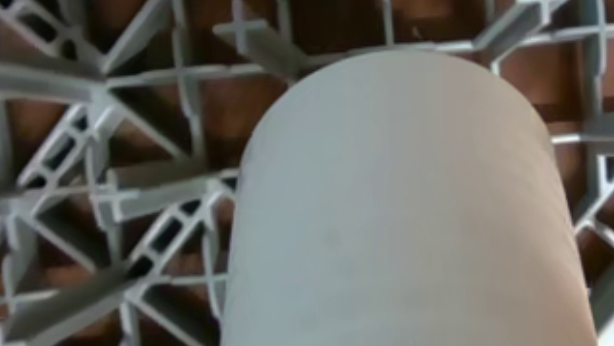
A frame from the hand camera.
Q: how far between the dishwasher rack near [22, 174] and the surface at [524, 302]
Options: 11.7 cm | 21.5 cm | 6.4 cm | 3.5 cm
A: 21.5 cm
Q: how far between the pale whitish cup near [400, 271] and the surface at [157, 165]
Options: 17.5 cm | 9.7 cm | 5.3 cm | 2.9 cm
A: 17.5 cm
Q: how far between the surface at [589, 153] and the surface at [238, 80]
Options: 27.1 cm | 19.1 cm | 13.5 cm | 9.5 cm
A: 13.5 cm
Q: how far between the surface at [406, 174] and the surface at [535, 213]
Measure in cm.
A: 2.2 cm
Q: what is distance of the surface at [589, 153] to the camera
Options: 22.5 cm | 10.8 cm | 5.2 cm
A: 22.5 cm
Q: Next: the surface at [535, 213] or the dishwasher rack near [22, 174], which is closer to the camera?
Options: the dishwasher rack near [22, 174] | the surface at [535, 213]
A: the surface at [535, 213]
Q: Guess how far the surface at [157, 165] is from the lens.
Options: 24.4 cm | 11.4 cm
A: 24.4 cm
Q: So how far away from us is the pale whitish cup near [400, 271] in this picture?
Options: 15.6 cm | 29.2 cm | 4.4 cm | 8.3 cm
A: 8.3 cm
